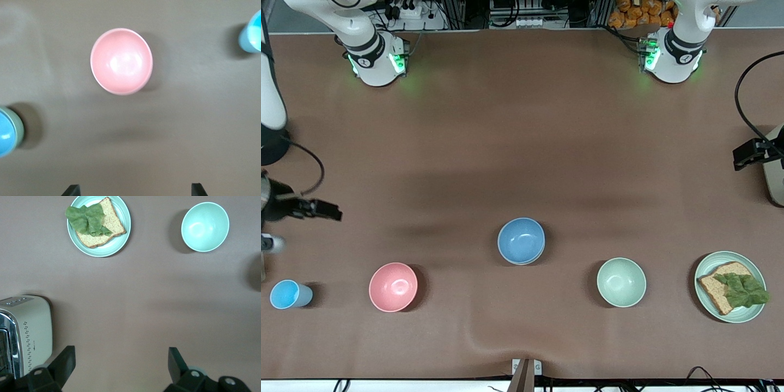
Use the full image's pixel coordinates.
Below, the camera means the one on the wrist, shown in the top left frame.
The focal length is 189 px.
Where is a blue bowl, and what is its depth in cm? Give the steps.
Pixel: (1, 133)
Edges: (8, 108), (8, 154)
Size in pixels = 154 - 108 = 46 px
Physical size ≈ 11.6 cm
Depth = focal length * physical size / size in pixels = 189 * 11.6 / 46 = 47.7 cm
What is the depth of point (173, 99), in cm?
45.1
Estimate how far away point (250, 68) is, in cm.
41.6
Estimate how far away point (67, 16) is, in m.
0.441
